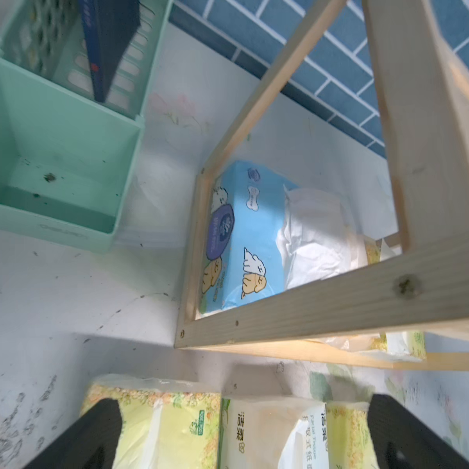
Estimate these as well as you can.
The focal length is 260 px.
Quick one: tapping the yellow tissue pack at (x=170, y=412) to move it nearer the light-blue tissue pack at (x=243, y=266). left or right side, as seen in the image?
left
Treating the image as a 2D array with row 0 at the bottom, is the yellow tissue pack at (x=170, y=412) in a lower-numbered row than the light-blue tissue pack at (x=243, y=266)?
yes
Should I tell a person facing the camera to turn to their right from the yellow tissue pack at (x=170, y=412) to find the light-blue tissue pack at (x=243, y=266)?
no
